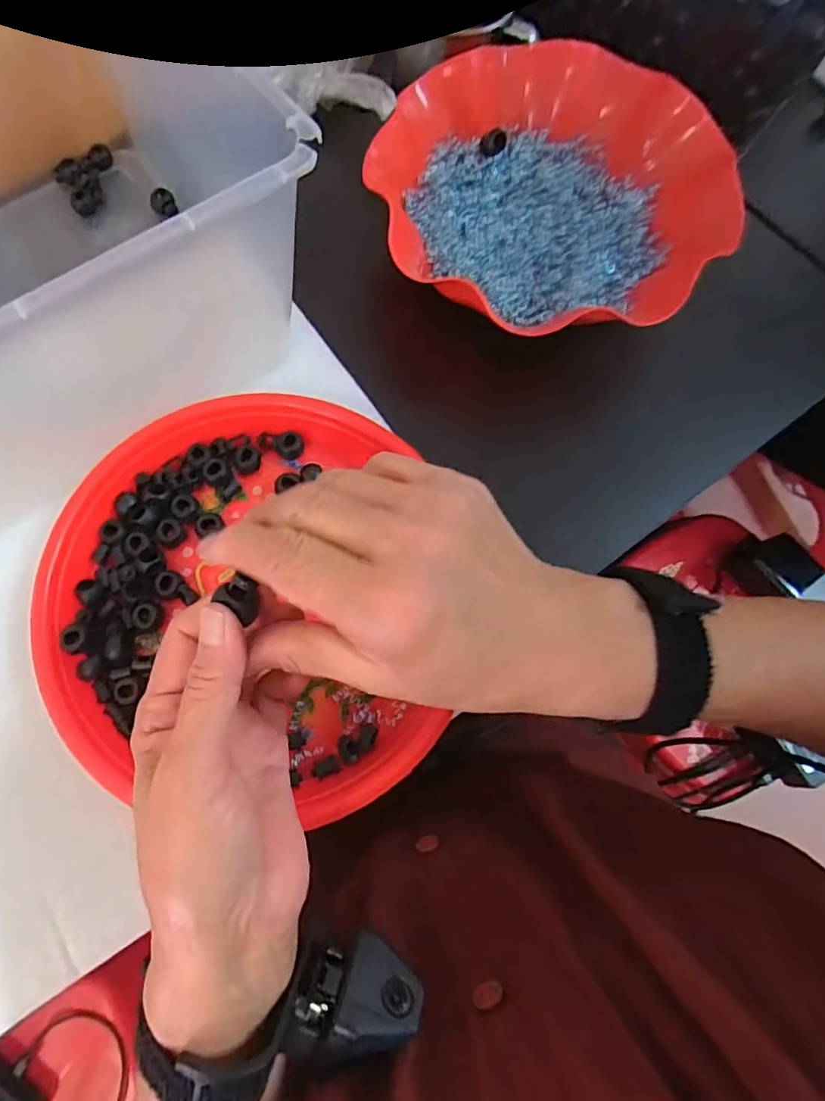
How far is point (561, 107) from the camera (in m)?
0.357
